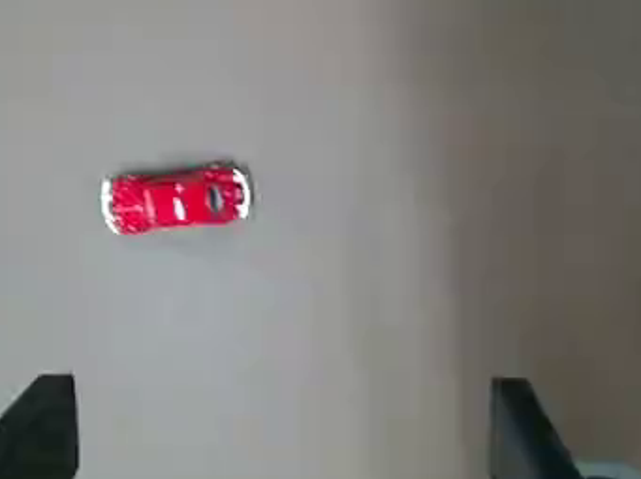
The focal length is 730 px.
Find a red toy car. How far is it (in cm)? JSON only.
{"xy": [207, 196], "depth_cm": 57.4}
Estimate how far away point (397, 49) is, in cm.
58.4
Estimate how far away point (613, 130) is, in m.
0.593
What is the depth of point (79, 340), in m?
0.616
